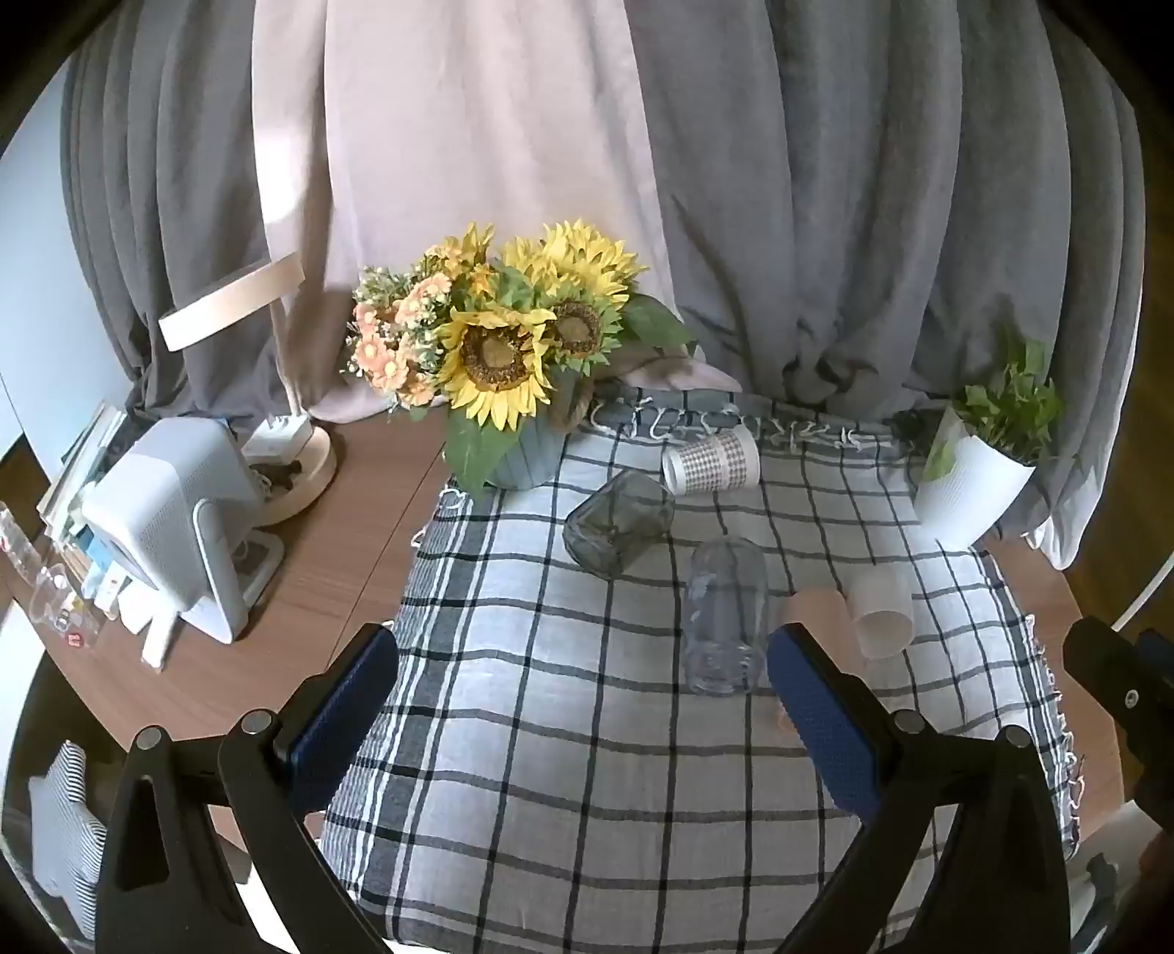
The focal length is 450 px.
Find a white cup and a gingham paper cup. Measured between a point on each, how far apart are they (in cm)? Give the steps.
White cup: at (878, 591), depth ≈ 32.6 cm
Gingham paper cup: at (723, 461), depth ≈ 45.5 cm
Gap in the image plane ≈ 16.2 cm
Depth gap = 45.5 - 32.6 = 12.9 cm
Distance = √(gap in the image plane² + depth gap²) = √(16.2² + 12.9²) = 20.7 cm
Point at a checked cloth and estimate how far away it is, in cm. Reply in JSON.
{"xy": [540, 789], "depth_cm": 27.2}
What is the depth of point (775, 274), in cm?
41.6
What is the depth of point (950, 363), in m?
0.448
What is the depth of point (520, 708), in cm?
31.9
